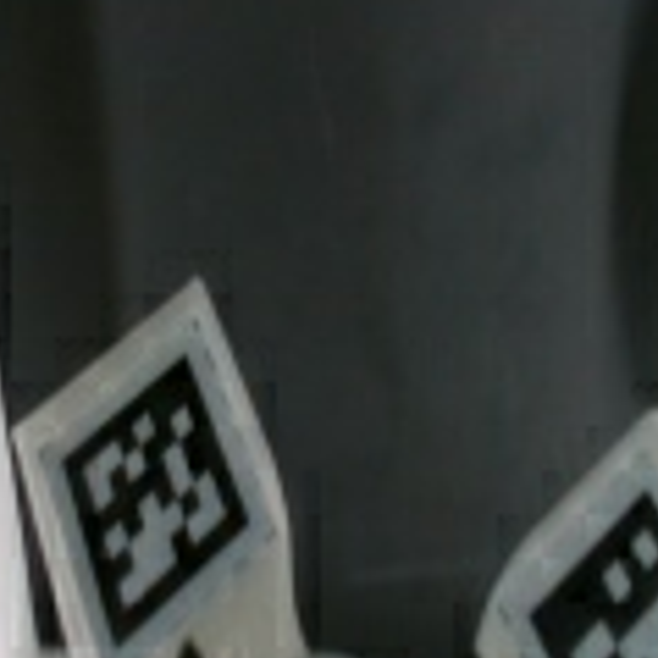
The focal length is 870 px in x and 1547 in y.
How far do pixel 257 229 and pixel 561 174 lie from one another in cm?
6.4

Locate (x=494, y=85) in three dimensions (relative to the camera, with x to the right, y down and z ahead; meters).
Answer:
(0.033, -0.027, 0.174)

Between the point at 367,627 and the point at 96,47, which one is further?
the point at 367,627

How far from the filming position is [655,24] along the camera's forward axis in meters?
0.17

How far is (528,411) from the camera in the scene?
0.657 ft

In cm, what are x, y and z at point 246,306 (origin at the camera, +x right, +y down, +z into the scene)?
(-1.9, -0.3, 19.6)

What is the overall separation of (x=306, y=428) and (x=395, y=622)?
0.137 ft

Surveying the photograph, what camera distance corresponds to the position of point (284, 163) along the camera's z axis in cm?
18.3

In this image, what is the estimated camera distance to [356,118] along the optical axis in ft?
0.58

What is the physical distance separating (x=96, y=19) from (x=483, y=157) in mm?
80

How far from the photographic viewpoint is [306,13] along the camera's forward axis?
6.72 inches

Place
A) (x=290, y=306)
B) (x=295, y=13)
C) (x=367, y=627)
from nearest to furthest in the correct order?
1. (x=295, y=13)
2. (x=290, y=306)
3. (x=367, y=627)

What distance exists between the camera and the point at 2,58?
0.587 ft

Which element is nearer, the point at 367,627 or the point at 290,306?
the point at 290,306

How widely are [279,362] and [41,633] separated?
0.09 m

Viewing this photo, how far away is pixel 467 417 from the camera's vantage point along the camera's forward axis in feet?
0.66

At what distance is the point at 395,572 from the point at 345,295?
4.9 centimetres

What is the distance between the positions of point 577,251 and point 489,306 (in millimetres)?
19

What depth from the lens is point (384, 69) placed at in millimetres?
174

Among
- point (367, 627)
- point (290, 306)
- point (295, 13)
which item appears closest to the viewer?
point (295, 13)

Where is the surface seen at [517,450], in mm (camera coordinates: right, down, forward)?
(43, 16, 204)

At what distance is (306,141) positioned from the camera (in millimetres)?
180

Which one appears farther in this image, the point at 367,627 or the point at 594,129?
the point at 367,627
